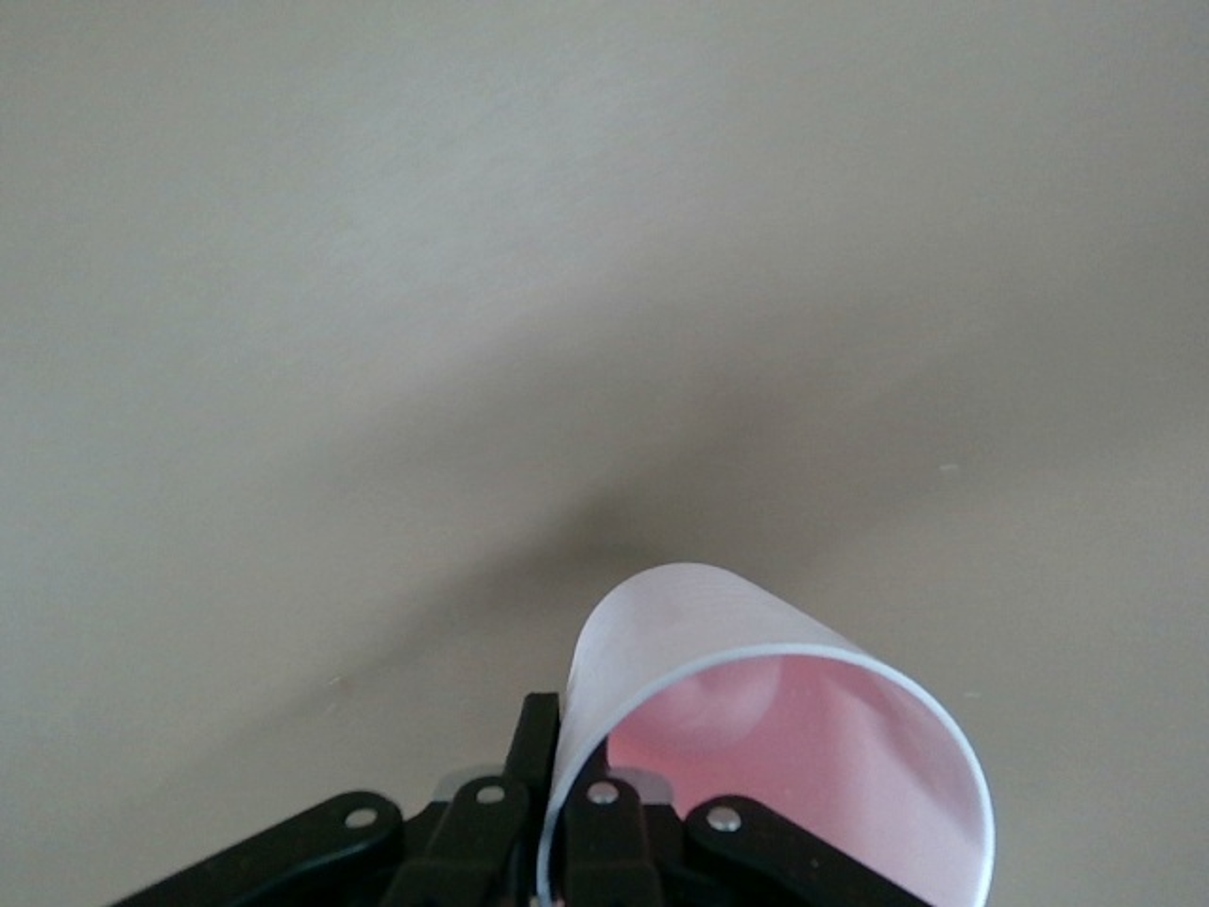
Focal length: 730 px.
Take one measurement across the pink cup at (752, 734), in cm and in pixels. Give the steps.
Physical size ≈ 7.4 cm
Edges: (562, 734), (963, 736)
Apparent size = √((963 - 562)² + (736 - 734)²) = 401 px
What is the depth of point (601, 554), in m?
0.294
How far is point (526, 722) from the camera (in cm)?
14.6
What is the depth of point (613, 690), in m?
0.135
